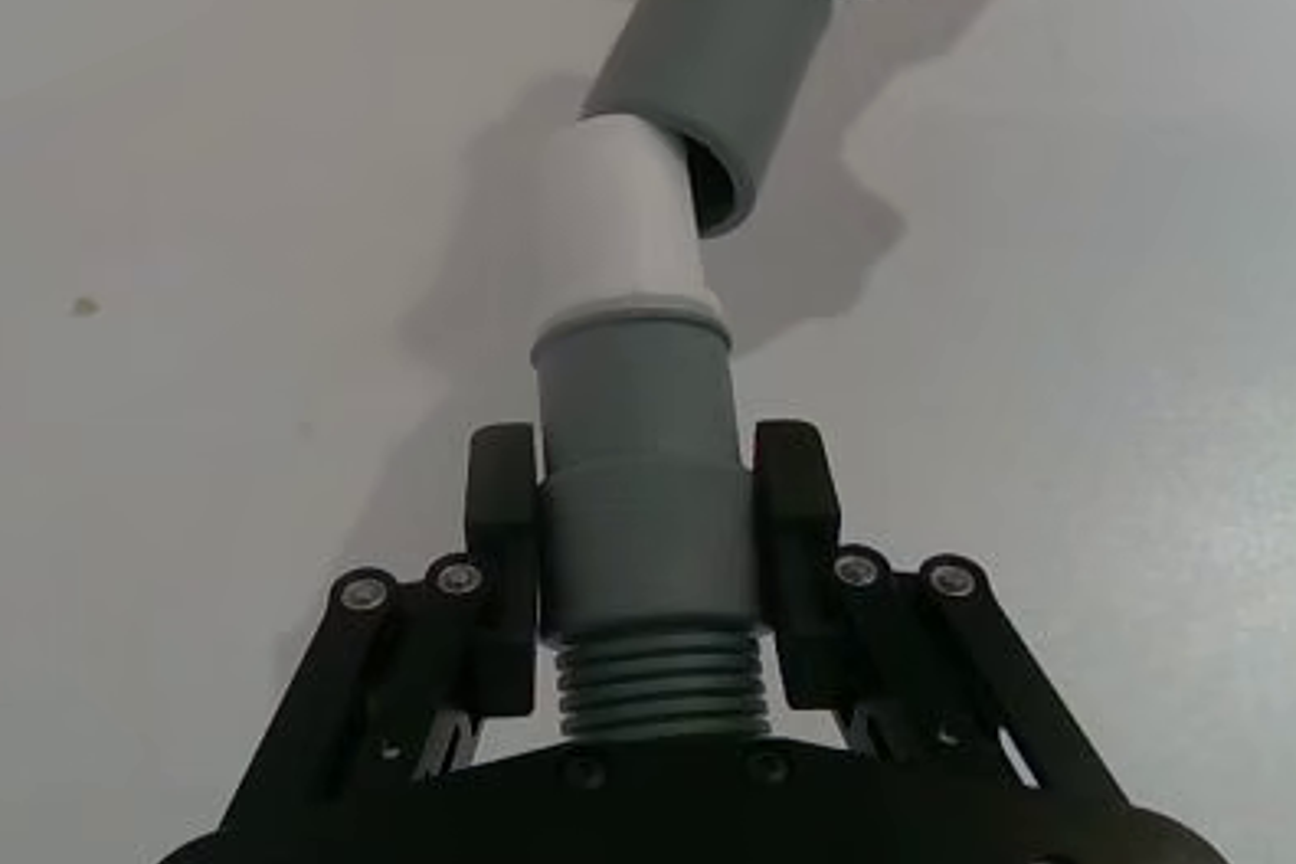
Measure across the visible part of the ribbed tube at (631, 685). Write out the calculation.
Real span ~ 2.2 cm
Endpoints: (561, 687), (761, 682)
Apparent span = sqrt((761 - 561)**2 + (687 - 682)**2) = 200 px
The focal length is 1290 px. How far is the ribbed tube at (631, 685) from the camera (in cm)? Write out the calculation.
Depth = focal length * real span / apparent span = 1290 * 2.2 / 200 = 14.2 cm
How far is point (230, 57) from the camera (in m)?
0.32
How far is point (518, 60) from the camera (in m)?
0.32
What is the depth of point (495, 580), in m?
0.14
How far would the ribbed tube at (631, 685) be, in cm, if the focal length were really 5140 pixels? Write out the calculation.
Depth = focal length * real span / apparent span = 5140 * 2.2 / 200 = 56.5 cm
